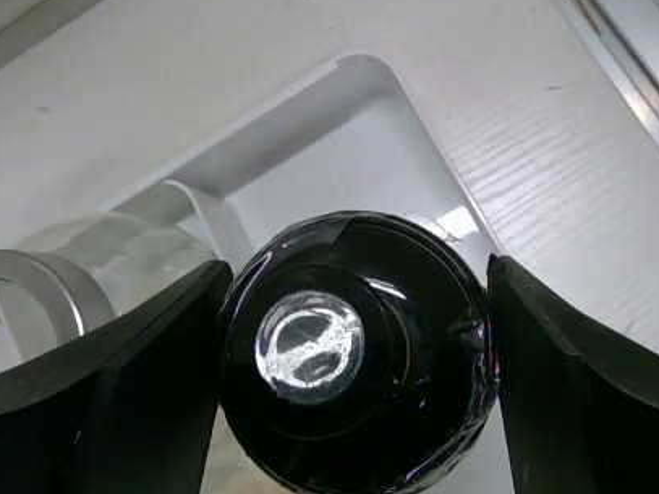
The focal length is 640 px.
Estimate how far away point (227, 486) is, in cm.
26.3
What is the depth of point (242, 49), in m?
0.31
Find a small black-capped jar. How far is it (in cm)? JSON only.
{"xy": [360, 378], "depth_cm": 11.1}
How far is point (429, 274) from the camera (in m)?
0.13
